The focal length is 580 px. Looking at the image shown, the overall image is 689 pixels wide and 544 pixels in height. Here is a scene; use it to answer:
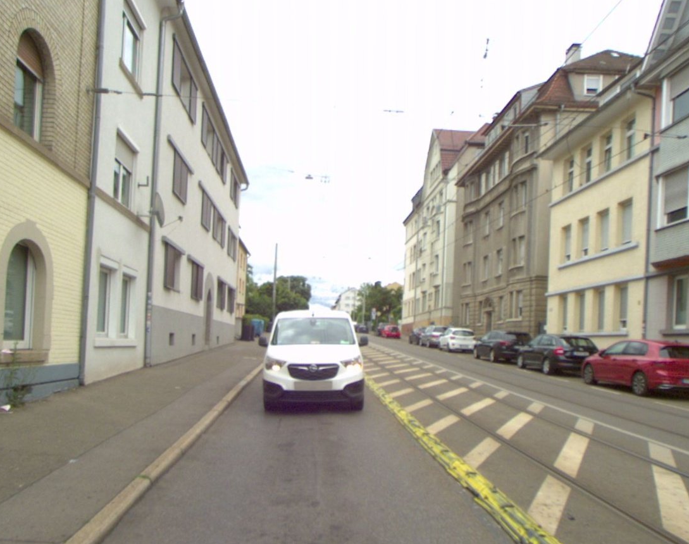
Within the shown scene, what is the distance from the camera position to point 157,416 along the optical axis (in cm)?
900

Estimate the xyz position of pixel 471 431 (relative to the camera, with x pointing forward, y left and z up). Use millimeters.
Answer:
(10091, -2197, -2833)

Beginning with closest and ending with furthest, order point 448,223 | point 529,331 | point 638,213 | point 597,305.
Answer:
point 638,213, point 597,305, point 529,331, point 448,223

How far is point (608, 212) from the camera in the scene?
25325 mm

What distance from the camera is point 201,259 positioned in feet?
70.3

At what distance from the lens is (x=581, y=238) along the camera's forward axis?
27645mm

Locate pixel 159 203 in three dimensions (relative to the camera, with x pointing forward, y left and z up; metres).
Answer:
(14.00, 4.56, 1.64)

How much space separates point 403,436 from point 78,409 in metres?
5.35

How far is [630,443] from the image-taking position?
9819 mm

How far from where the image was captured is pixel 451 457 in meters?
7.97

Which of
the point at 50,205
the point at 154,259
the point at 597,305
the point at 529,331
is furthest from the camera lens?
the point at 529,331

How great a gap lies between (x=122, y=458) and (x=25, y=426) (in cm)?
227

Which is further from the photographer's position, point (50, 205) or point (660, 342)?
point (660, 342)

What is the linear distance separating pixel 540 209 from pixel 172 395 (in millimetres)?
27512

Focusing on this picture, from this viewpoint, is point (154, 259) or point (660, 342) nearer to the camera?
point (154, 259)

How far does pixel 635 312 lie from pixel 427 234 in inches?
1579

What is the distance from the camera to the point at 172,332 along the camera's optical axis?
55.8ft

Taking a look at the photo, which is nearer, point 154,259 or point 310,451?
point 310,451

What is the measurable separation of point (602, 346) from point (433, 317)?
33.3 meters

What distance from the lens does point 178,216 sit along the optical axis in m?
17.7

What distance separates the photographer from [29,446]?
256 inches

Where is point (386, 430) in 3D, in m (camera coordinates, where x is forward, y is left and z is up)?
(9.95, -0.70, -2.80)

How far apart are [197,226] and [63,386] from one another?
11495 millimetres
